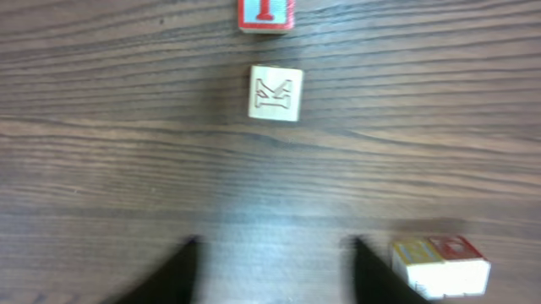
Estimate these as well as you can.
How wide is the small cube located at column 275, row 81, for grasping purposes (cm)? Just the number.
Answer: 2.9
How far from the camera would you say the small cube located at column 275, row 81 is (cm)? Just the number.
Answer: 15.7
